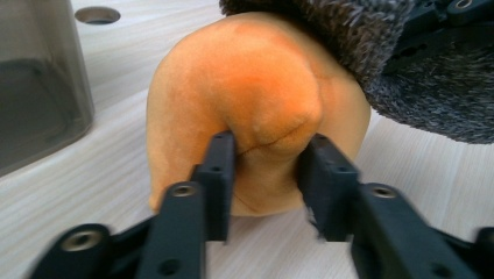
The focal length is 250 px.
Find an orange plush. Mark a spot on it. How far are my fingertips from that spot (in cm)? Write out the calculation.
Where the fingertips would meet: pixel (268, 156), depth ≈ 11.4 cm
Orange plush: pixel (251, 79), depth ≈ 8.7 cm
Ahead = object depth − fingertip depth = 8.7 − 11.4 = -2.7 cm
Right of the fingertips ≈ -0.8 cm
Down from the fingertips ≈ -2.8 cm
Distance = √(ahead² + right² + down²) = √((-2.7)² + (-0.8)² + (-2.8)²) = 4.0 cm
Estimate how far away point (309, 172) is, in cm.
9.0
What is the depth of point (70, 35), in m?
0.14
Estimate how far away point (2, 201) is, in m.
0.15
